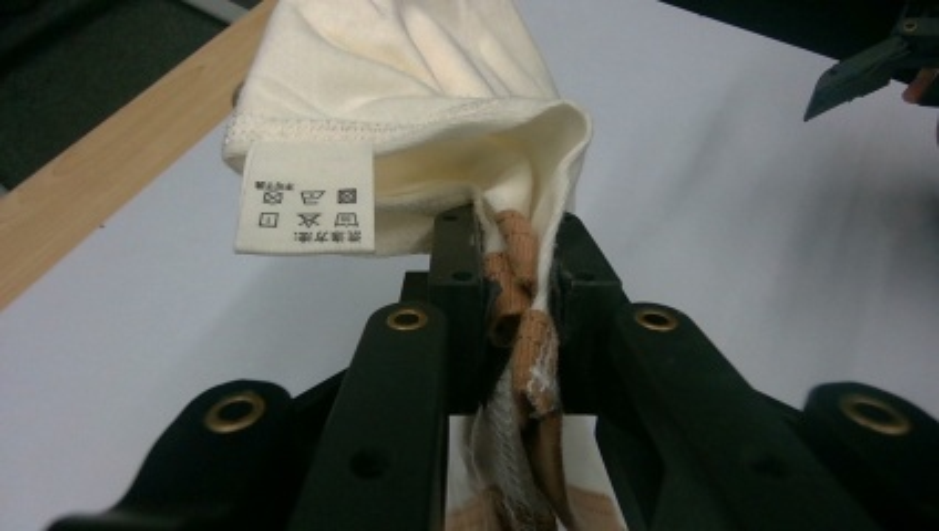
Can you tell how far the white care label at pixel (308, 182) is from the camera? approx. 9.3 cm
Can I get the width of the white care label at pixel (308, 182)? approx. 2.5 cm
